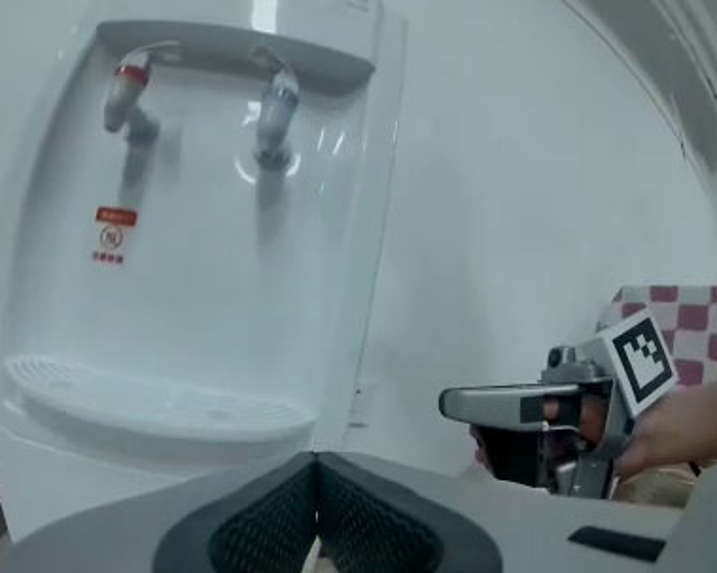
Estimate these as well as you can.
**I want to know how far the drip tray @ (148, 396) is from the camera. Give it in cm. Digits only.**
15.1

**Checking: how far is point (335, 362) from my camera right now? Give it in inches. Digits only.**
7.8

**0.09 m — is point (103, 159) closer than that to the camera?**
No

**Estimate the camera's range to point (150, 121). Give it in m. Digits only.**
0.173

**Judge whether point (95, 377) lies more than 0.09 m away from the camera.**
Yes

